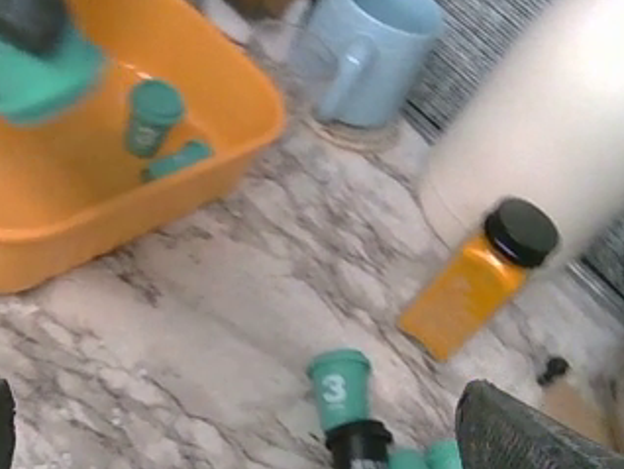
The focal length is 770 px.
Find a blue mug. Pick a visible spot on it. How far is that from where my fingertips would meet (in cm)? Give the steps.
Where the fingertips would meet: pixel (218, 410), depth ~ 14.9 cm
Blue mug: pixel (381, 55), depth ~ 54.8 cm
Ahead = object depth - fingertip depth = 54.8 - 14.9 = 39.9 cm
Right of the fingertips ~ 10.1 cm
Down from the fingertips ~ -20.3 cm
Distance = sqrt(ahead**2 + right**2 + down**2) = sqrt(39.9**2 + 10.1**2 + (-20.3)**2) = 45.9 cm
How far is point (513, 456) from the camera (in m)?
0.119
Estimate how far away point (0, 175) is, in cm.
44.7
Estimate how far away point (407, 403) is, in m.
0.465
